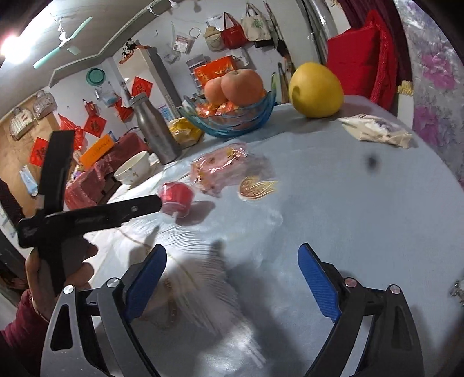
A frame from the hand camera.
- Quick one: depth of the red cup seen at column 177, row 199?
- 22.5 centimeters
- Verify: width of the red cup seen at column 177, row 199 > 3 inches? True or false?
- False
